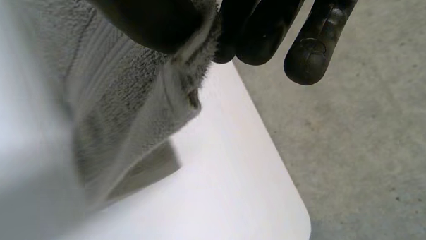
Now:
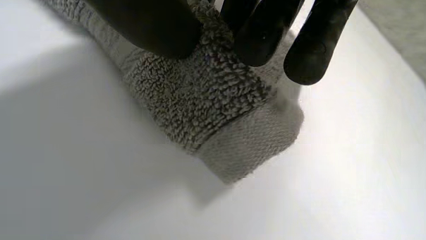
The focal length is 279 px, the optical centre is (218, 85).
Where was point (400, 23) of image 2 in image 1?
[300, 165]
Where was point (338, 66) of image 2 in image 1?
[217, 212]
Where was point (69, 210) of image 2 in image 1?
out of view
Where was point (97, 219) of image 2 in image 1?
out of view
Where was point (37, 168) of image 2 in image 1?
out of view
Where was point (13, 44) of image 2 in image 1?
out of view
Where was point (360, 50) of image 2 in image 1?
[249, 192]
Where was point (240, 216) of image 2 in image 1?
out of view
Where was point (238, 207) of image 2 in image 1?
out of view
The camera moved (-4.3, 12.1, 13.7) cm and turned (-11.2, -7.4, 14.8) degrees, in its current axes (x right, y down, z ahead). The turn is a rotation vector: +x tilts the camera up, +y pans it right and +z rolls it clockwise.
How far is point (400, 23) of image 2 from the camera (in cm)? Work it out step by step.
Match in image 1: (300, 165)
Lens distortion: small
Without the rotation = (300, 165) rotated by (11.2, 7.4, -14.8) degrees = (349, 83)
Disparity in y = 83 − 23 = 60 px
Pixels from centre = 83 − 85 = -2 px
Depth = (focal length × move down − pixels from centre × move ahead) ÷ disparity = (279 × 12.1 − (-2) × 13.7) ÷ 60 = (3375.9 − (-27.4)) ÷ 60 = 3403.3 ÷ 60 = 56.7 cm
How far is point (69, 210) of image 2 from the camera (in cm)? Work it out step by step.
Match in image 1: out of view, so can't triangulate
Estimated depth ≈ 10.8 cm
